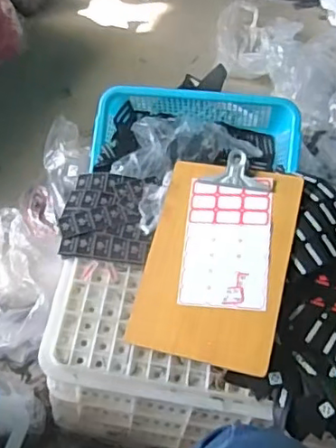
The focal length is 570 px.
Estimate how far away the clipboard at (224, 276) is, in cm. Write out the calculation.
Edges: (241, 151), (185, 358)
Actual span ≈ 30.5 cm
Span in the image = sqrt((241 - 185)^2 + (358 - 151)^2) = 214 px
Distance from the camera = focal length * actual span / span in the image = 570 * 30.5 / 214 = 81.2 cm
